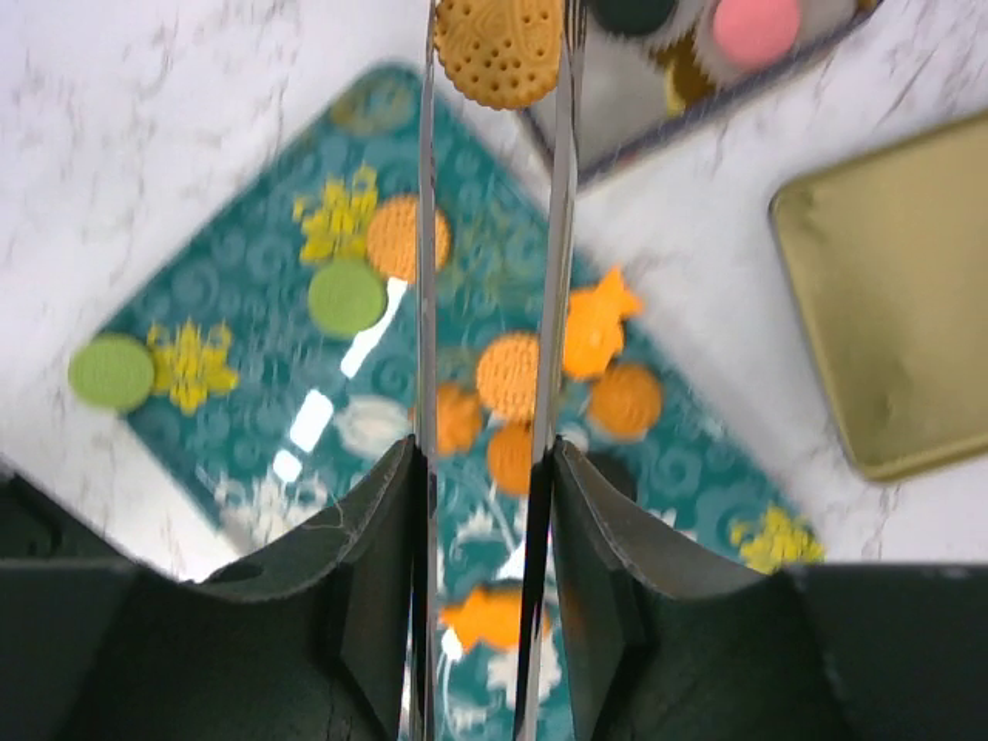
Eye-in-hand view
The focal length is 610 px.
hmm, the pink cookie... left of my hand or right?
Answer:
Looks like right.
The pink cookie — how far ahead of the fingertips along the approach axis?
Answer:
About 10.1 in, forward only.
